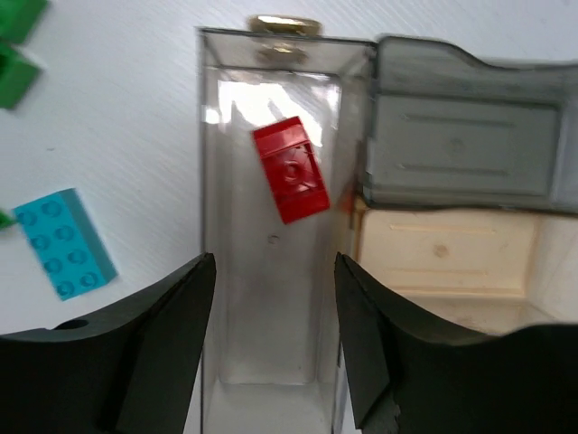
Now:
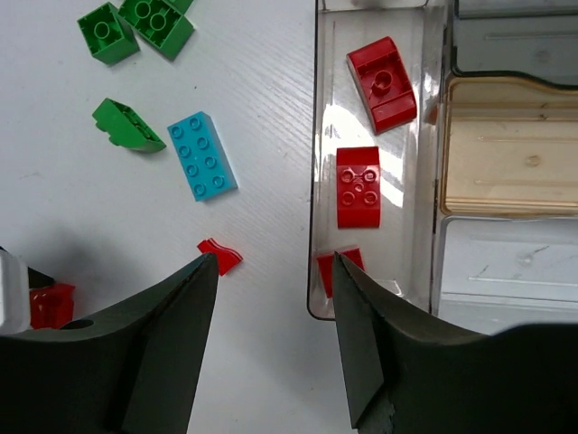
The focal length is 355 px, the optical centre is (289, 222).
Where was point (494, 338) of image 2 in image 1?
on the gripper
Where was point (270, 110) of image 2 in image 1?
[154, 185]
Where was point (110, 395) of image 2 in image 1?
on the gripper
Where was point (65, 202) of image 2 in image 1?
out of view
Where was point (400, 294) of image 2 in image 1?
[306, 380]
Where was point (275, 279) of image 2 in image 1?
hidden
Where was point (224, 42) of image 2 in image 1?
[87, 93]
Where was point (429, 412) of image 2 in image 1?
on the gripper
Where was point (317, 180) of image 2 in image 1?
hidden
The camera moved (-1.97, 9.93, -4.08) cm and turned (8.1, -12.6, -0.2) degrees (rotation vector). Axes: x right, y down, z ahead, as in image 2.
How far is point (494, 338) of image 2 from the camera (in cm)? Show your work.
In image 1: it moves with the camera, so can't triangulate
Depth by eye ~ 4.0 cm
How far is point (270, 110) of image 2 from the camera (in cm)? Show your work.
In image 1: (154, 185)
Lens distortion: small
With the camera's turn undone = (154, 185) rotated by (-8.1, 12.6, 0.2) degrees = (238, 236)
Parallax in y = 236 - 110 = 126 px
Pixels from centre = 236 - 222 = 14 px
Depth = (focal length * move down - pixels from centre * move ahead) / parallax = (355 * 9.93 - 14 * (-4.08)) / 126 = (3525.15 - (-57.12)) / 126 = 3582.27 / 126 = 28.4 cm
